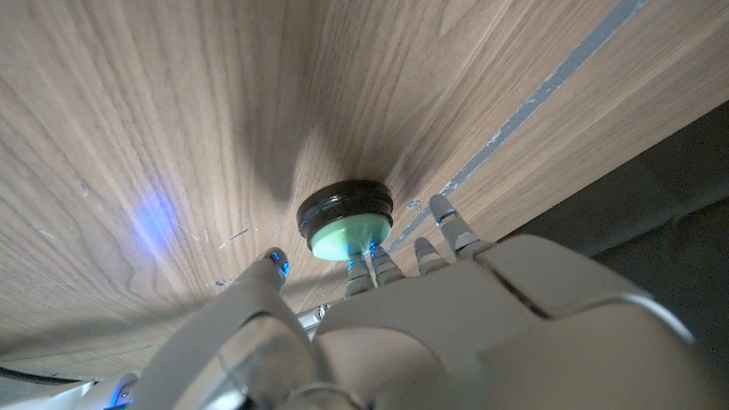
### The spot at pixel (545, 59) and the spot at pixel (656, 74): which of them is farther from the lens?
A) the spot at pixel (545, 59)
B) the spot at pixel (656, 74)
B)

### What distance is there between the spot at pixel (291, 270) and the button at (345, 222)?
A) 0.248 meters
B) 0.177 meters
C) 0.490 meters
D) 0.349 meters
B)

### Report the depth value at the spot at pixel (101, 25).
A) 0.087 meters
B) 0.013 meters
C) 0.047 meters
D) 0.025 meters
A)

